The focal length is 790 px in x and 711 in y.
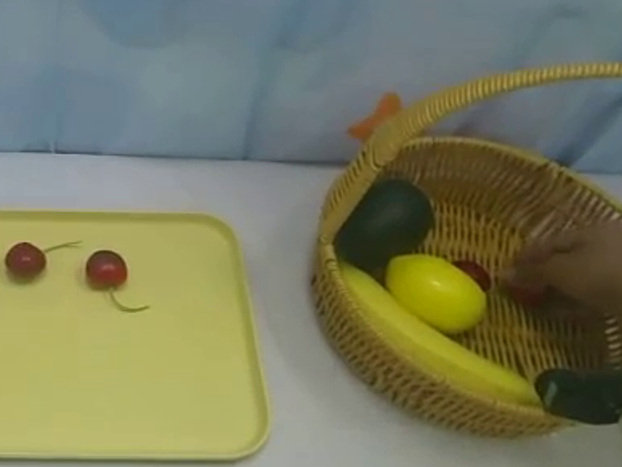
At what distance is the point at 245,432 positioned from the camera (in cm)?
59.6

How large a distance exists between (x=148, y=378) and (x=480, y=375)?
0.224 meters

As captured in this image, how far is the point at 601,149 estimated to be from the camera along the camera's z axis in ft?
2.709

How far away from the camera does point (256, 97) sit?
2.226ft

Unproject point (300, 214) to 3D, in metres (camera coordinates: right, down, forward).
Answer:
(-0.010, -0.018, 0.726)

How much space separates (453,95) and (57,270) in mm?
332

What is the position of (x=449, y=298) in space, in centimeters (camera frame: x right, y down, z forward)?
(9.6, 5.1, 65.2)

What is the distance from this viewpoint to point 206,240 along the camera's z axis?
26.16 inches

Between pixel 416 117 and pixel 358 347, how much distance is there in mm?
202

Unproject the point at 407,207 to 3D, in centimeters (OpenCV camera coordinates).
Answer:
(7.3, -2.4, 67.4)

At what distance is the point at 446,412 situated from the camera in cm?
62.2

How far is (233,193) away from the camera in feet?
2.391

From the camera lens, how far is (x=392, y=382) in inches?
24.13

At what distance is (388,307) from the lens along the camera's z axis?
618 millimetres

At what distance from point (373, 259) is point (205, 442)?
204 mm

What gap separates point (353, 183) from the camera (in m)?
0.569
